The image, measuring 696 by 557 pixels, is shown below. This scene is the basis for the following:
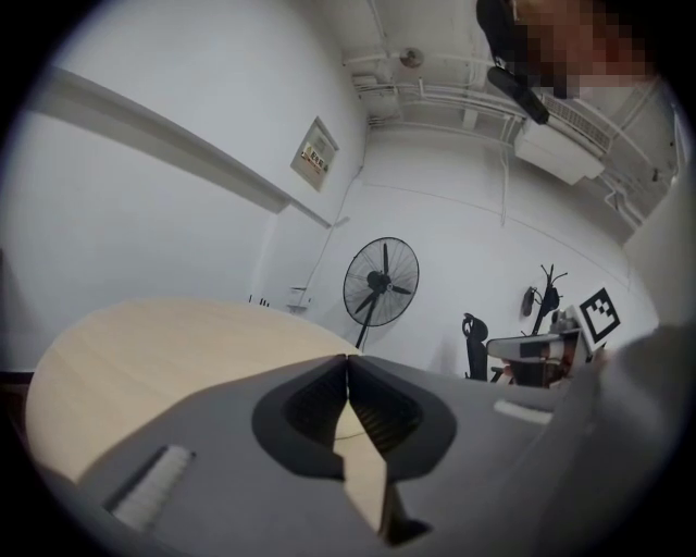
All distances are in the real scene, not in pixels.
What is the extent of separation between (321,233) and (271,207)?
2.068 feet

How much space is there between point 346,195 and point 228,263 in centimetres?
144.1

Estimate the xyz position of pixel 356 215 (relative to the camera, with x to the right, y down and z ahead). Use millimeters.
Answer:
(41, -680, 1779)

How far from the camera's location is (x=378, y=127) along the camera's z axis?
175.5cm

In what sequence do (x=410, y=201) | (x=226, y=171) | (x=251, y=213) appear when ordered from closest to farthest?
(x=226, y=171) < (x=251, y=213) < (x=410, y=201)

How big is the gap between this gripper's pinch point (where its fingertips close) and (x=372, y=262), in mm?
1129

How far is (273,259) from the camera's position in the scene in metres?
1.292

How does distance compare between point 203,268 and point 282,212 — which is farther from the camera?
point 282,212

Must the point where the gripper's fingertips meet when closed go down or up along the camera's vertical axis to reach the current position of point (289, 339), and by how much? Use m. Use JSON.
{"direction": "down", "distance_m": 0.186}

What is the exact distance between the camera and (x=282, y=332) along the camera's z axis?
603 mm

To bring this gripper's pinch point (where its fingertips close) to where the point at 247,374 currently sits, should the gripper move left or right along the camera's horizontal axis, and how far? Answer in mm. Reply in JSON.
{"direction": "left", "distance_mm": 269}

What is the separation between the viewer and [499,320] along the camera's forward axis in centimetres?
128.2

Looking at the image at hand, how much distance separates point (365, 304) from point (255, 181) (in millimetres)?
1218

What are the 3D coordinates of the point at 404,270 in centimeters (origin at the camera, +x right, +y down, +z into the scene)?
(44.2, -5.3, 137.7)

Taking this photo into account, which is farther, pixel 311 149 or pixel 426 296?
pixel 426 296

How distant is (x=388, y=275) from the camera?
4.357 feet

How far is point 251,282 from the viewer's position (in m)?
1.244

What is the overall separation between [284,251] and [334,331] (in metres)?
0.999

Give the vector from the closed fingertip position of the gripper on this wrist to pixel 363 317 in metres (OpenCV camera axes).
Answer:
(0.088, 0.293, 1.267)

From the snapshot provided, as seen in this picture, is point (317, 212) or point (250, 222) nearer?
point (250, 222)

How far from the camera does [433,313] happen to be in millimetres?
1492

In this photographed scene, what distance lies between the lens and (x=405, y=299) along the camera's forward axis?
4.774ft

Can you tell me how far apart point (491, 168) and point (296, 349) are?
7.960ft

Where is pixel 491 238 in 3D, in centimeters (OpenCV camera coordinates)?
(139.2, -38.0, 134.7)

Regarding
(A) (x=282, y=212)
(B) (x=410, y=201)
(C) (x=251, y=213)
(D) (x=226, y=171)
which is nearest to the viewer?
(D) (x=226, y=171)

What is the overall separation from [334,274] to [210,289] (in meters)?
1.174

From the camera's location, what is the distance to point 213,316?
0.499 metres
